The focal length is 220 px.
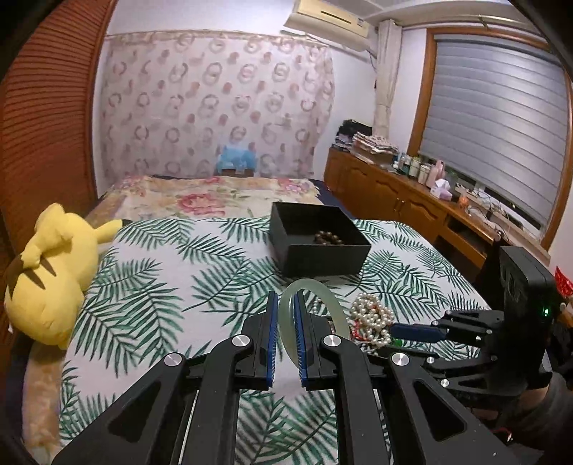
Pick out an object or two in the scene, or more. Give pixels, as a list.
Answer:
- pearl strand (372, 317)
- dark bead bracelet (328, 237)
- pale green jade bangle (331, 304)
- yellow plush toy (50, 272)

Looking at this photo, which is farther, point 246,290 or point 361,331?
point 246,290

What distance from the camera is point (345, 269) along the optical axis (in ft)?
1.059

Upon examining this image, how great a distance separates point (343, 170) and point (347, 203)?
0.338 metres

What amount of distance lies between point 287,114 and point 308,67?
0.577 meters

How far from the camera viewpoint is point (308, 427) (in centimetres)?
14.4

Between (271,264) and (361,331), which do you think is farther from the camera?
(271,264)

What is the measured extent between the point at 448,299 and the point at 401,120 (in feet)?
6.897

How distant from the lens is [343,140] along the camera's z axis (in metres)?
2.069

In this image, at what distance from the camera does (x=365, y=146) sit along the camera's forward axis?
1.705 m

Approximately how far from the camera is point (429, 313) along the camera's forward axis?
0.281 meters

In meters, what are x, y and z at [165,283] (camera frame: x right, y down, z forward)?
(-0.157, 0.052, 0.253)

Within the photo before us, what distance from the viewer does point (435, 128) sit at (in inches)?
56.62

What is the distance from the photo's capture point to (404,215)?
1.414m

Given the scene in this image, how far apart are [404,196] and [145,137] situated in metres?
2.246

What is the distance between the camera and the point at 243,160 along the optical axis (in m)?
1.970

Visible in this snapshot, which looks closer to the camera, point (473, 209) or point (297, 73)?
point (473, 209)

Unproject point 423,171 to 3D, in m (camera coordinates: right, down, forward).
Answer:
(1.116, -0.587, 1.472)
